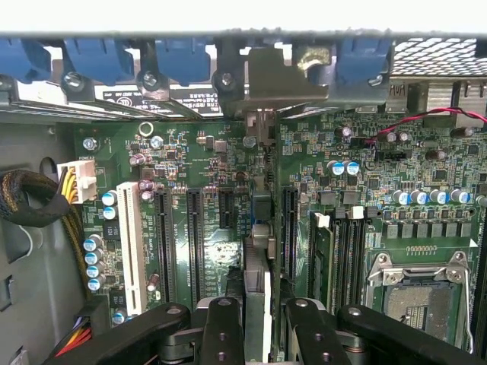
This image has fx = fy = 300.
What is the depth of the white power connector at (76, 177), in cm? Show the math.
Real size ~ 2.4 cm
Endpoints: (75, 161), (79, 203)
Size in pixels = sqrt((79 - 75)**2 + (203 - 161)**2) = 42 px
Distance from the camera = focal length * real size / size in pixels = 300 * 2.4 / 42 = 17.1 cm
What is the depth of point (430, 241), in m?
0.209
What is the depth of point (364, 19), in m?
0.041
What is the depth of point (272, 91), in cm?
8.0
